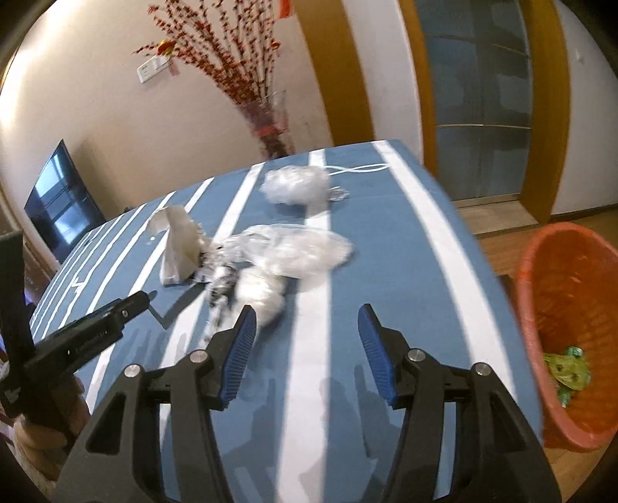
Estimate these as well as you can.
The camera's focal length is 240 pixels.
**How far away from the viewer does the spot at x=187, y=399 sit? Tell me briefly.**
I'd say 0.052 metres.

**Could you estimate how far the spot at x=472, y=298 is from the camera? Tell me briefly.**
It's about 0.156 metres away.

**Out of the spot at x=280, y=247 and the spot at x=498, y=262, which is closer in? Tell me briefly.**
The spot at x=280, y=247 is the nearer one.

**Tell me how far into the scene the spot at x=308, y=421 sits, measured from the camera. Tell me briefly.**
It's roughly 0.126 metres from the lens.

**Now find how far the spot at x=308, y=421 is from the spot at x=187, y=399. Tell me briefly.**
Just about 0.106 metres.

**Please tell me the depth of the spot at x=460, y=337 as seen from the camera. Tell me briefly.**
Estimated at 0.138 metres.

